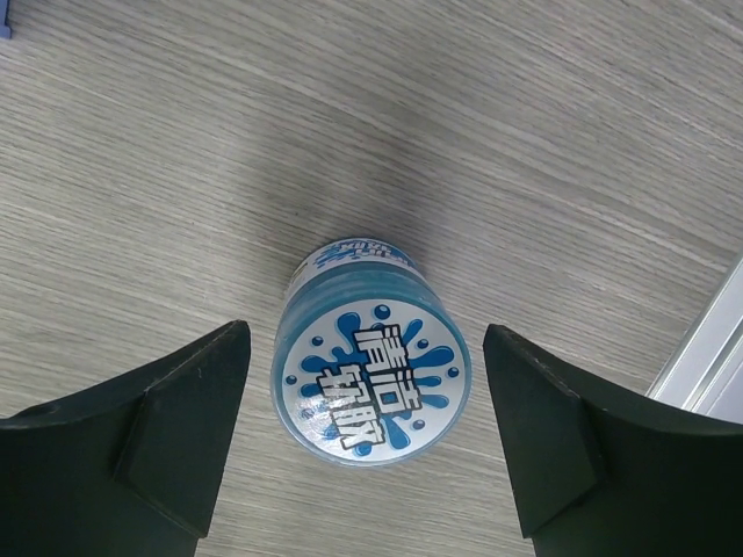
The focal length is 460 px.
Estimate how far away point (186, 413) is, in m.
0.099
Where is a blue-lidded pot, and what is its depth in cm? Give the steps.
Location: (373, 370)
Opposite edges: (277, 409), (441, 306)
Span in pixels = √((441 - 277)² + (409 - 306)²) = 194 px
Physical span ≈ 6.0 cm
Distance = focal length · physical span / span in pixels = 460 · 6.0 / 194 = 14.2 cm
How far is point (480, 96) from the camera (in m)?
0.185
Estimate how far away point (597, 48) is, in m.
0.184
